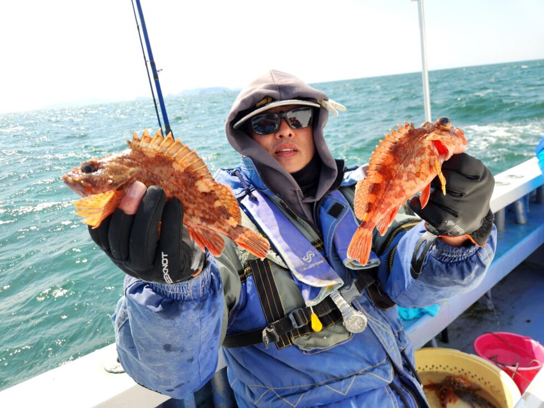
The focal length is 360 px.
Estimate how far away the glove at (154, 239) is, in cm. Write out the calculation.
Edges: (123, 197), (198, 273)
True size ~ 12.7 cm
Size in the image = sqrt((198 - 123)**2 + (273 - 197)**2) = 107 px
Depth = focal length * true size / size in the image = 360 * 12.7 / 107 = 42.7 cm
